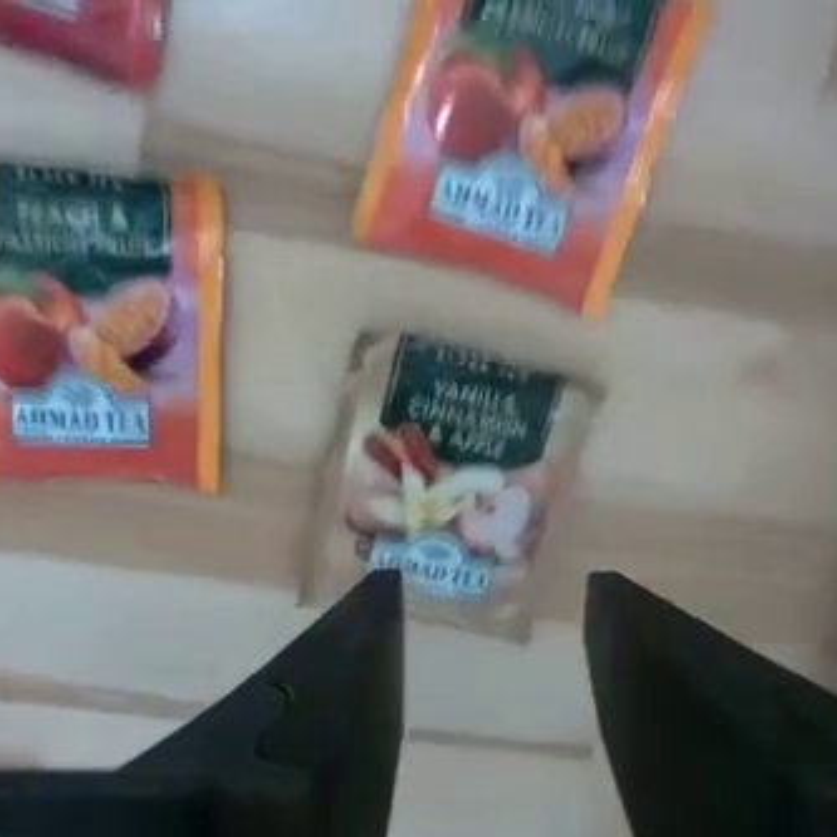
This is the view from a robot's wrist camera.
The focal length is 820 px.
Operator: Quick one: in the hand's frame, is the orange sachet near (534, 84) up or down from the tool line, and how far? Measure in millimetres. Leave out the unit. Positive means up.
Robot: 70
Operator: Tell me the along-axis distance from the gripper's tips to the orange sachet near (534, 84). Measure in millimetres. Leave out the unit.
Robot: 109
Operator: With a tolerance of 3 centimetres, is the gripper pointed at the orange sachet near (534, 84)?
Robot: No
